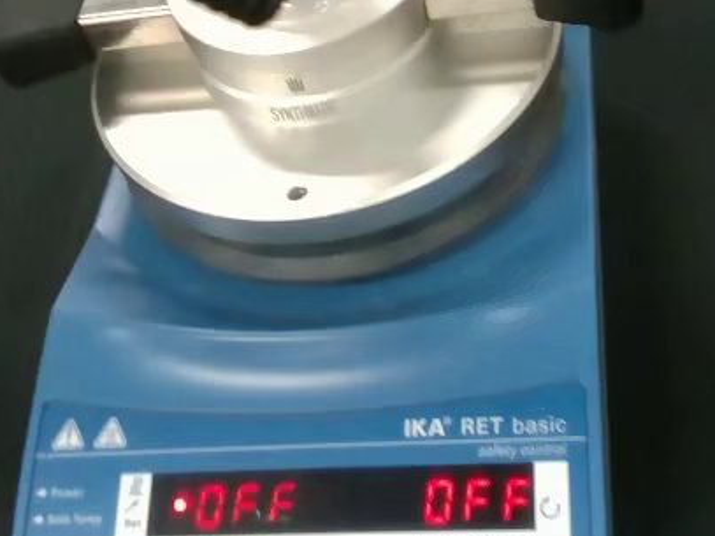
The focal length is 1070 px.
**Question:** depth of the point at <541, 331>
**Answer:** Estimated at 286 millimetres.

**Question:** depth of the point at <557, 148>
**Answer:** Estimated at 316 millimetres.

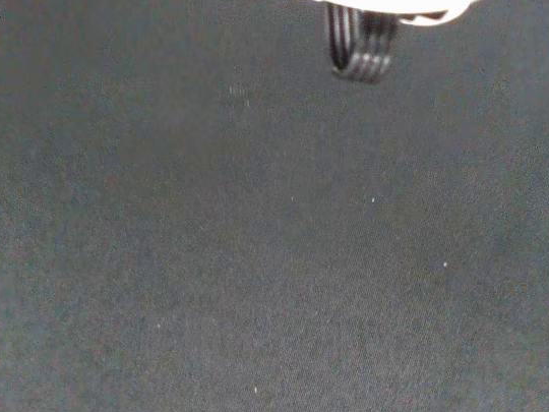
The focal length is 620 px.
**Question:** depth of the point at <361, 367>
**Answer:** Estimated at 237 millimetres.

**Question:** depth of the point at <334, 201>
**Answer:** Estimated at 236 millimetres.

